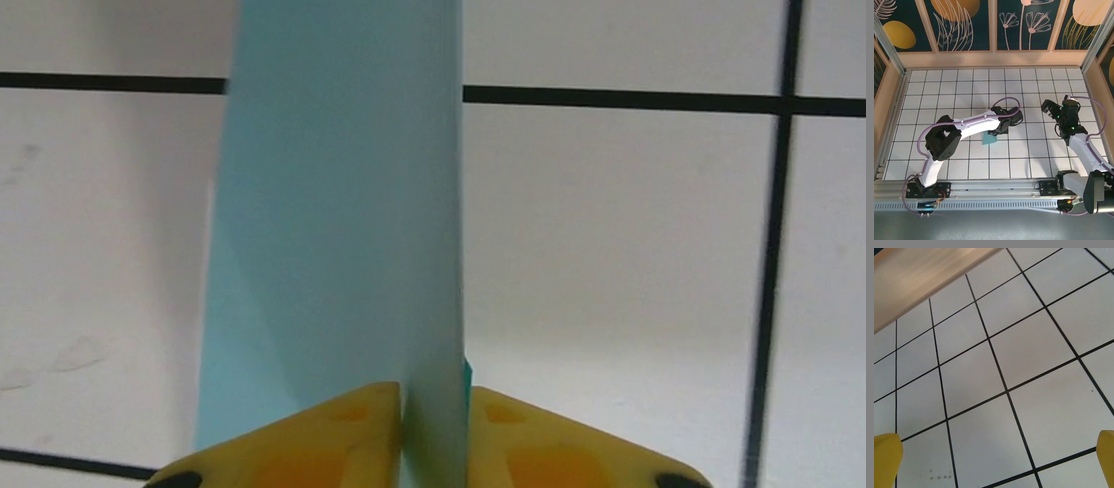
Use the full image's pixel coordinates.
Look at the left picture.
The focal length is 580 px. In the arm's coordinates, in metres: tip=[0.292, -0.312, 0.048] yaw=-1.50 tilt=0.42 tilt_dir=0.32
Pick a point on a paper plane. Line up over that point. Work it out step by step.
Paper plane: pixel (340, 141)
Spot straight below the gripper: (442, 340)
Error right in the image ≈ -0.024 m
Error up in the image ≈ 0.047 m
Image right, in the arm's axes = (cos(yaw), sin(yaw)) = (cos(-1.50), sin(-1.50)) = (0.071, -0.997)
Image up, in the arm's axes = (-sin(yaw), cos(yaw)) = (0.997, 0.071)
Move = error right · image right + error up · image up = -0.024 · (0.071, -0.997) + 0.047 · (0.997, 0.071) = (0.045, 0.027) m
Goal = tip + move = (0.292, -0.312) + (0.045, 0.027) = (0.337, -0.285) m
Length of the move = √(0.045² + 0.027²) = 0.052 m
Lined up before the move (within 0.02 m)? 0.052 ≥ 0.02, so no
